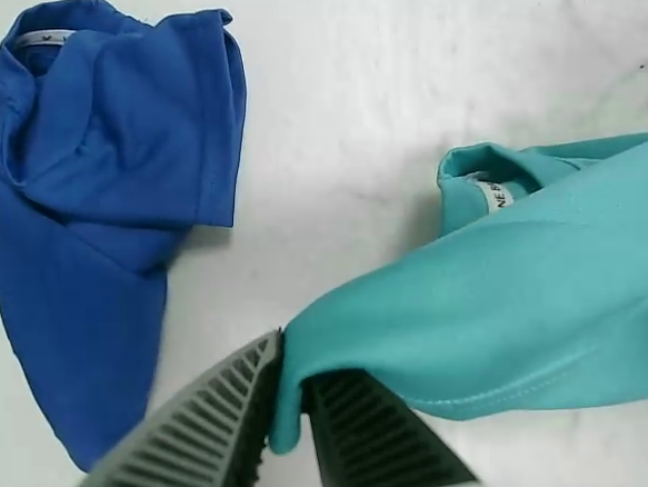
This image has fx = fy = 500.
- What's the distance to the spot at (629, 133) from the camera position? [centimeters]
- 20cm
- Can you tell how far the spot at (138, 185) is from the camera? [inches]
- 9in
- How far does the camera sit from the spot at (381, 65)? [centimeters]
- 24cm
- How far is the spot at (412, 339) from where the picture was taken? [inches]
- 5in
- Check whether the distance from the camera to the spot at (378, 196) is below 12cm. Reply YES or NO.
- NO
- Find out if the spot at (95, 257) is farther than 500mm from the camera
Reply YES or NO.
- NO
